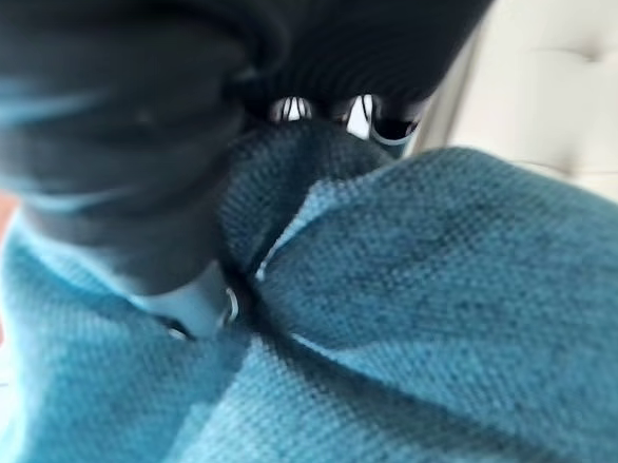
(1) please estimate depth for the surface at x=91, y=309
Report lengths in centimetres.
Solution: 8.1 centimetres.
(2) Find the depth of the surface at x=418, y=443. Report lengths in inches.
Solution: 2.6 inches.
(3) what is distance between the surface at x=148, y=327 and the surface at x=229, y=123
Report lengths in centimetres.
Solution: 5.5 centimetres.
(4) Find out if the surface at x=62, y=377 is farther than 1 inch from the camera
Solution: Yes.
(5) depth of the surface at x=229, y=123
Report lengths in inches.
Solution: 2.4 inches.
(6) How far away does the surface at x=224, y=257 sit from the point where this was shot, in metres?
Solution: 0.081 metres.
